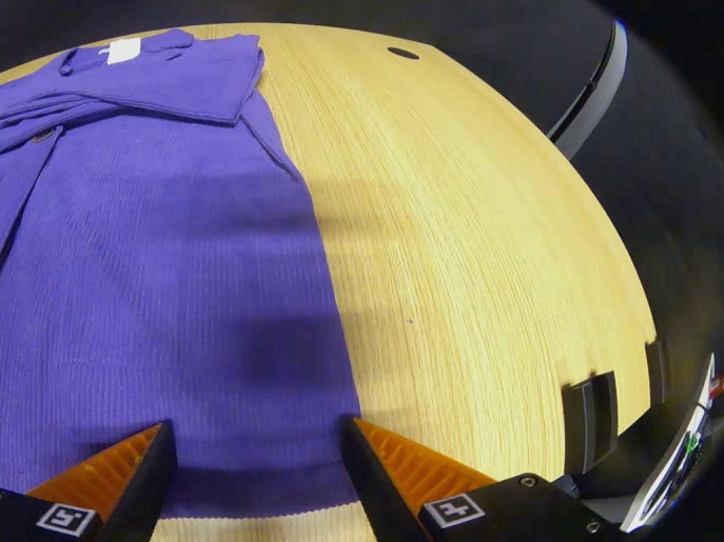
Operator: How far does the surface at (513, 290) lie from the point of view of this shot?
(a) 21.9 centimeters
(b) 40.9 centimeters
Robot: a
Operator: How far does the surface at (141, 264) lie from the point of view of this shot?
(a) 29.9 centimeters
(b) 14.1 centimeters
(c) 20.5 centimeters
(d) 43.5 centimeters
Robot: b
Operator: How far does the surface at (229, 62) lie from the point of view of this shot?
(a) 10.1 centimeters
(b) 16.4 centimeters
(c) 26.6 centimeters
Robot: c
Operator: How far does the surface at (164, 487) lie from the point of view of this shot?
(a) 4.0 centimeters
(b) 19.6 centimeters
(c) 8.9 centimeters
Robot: c
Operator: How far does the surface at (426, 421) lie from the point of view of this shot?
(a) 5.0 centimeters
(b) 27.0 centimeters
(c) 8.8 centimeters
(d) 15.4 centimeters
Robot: d
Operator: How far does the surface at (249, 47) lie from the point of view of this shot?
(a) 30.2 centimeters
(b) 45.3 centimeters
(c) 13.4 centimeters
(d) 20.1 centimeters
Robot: a
